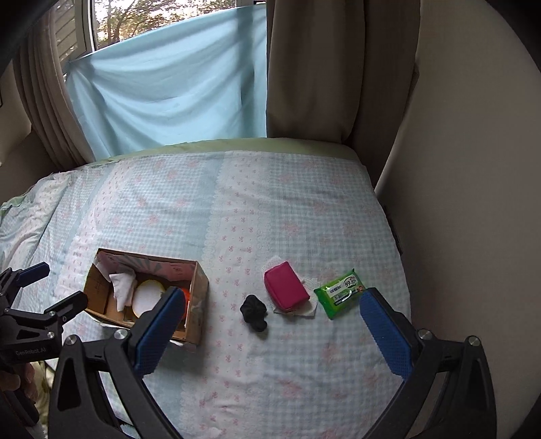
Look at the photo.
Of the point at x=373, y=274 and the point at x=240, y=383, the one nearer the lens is the point at x=240, y=383.
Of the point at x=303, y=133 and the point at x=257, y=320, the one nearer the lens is the point at x=257, y=320.
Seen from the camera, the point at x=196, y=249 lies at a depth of 21.1 inches.
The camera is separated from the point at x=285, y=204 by 24.1 inches.
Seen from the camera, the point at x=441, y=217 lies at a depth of 19.0 inches.
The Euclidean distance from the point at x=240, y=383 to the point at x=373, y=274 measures 16.0 inches.
